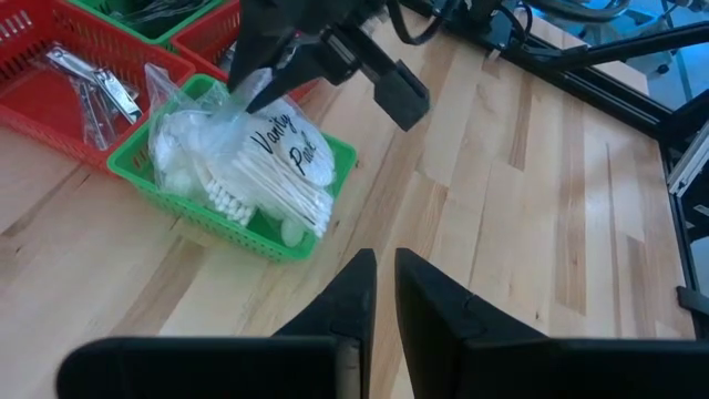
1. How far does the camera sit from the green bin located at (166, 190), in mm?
about 241 mm
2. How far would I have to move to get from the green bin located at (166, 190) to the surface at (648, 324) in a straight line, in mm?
about 486 mm
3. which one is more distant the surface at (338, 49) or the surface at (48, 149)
the surface at (48, 149)
